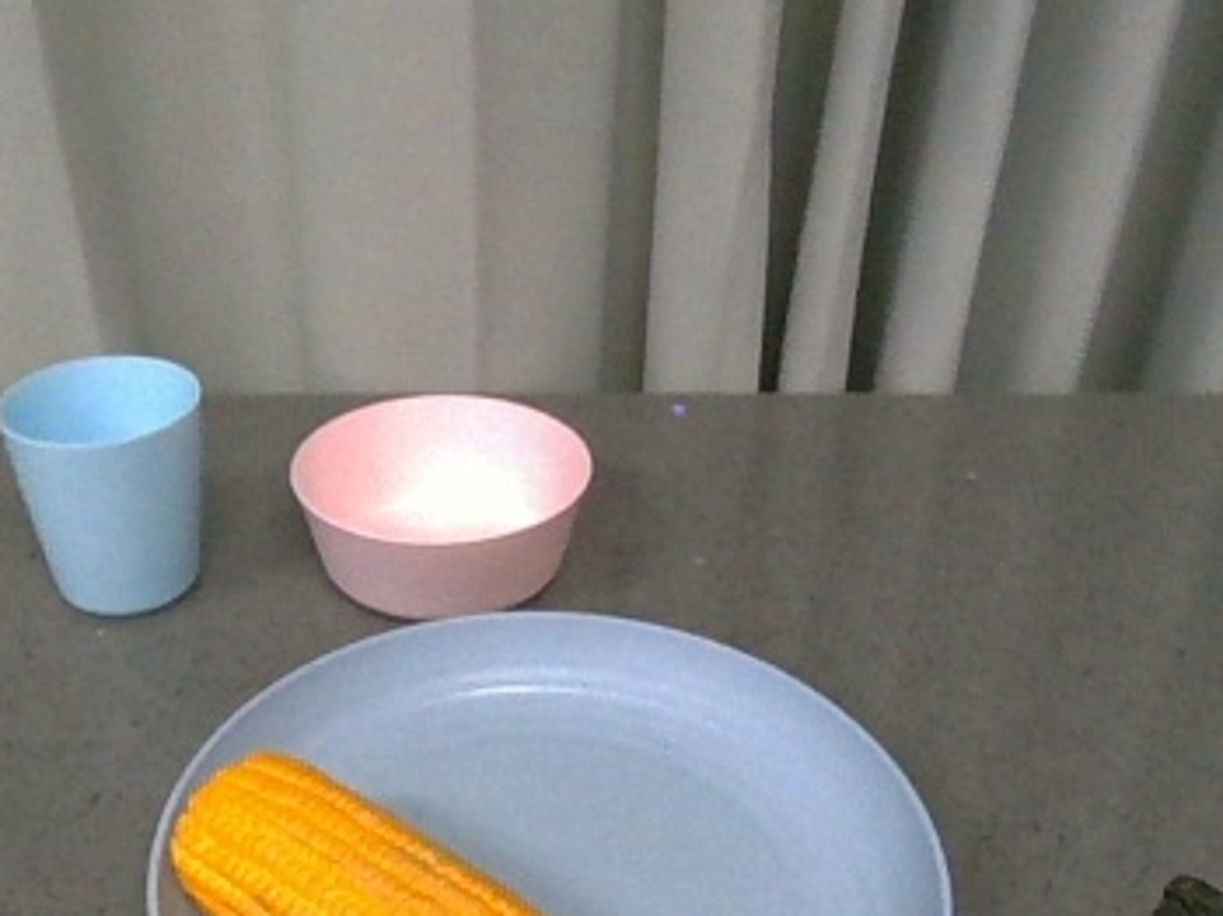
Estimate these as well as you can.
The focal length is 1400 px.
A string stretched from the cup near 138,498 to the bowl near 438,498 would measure 5.6 in.
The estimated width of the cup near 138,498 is 2.7 in.
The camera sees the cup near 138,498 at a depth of 20.7 in.
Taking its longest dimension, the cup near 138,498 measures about 4.1 in.
